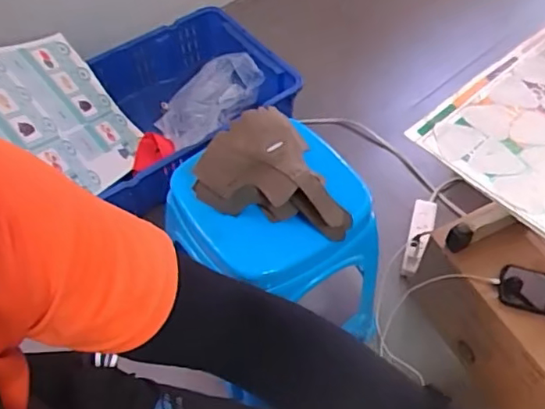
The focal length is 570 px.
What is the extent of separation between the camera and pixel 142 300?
0.357 meters

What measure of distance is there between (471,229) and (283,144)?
0.480 meters

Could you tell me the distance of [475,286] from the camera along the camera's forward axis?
3.605 ft

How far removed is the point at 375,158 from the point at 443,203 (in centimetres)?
29.5

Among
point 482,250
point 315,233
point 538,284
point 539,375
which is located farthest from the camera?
point 538,284

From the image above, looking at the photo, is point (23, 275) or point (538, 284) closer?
point (23, 275)

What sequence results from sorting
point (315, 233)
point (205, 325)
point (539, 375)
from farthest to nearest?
point (539, 375) > point (315, 233) > point (205, 325)

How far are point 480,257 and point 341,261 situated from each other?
13.53 inches

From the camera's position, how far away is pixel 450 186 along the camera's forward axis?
1625 mm

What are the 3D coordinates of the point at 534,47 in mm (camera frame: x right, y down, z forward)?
(413, -248, 905)

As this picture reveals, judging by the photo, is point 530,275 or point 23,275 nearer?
point 23,275

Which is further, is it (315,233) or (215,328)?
(315,233)

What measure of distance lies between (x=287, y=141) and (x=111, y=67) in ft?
3.959

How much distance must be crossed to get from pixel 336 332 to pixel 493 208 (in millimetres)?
757

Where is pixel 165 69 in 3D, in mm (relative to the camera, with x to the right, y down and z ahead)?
(-354, -447, 1906)

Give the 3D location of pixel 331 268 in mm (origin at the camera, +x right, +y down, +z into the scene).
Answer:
(98, 107, 957)

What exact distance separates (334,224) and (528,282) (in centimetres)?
96.5

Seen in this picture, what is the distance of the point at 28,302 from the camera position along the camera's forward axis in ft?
0.961

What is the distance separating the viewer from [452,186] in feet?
5.328

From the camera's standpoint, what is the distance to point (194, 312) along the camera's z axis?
504 mm

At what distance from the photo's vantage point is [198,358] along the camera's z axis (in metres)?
0.510

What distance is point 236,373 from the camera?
0.513 metres

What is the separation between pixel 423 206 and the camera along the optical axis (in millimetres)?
1568
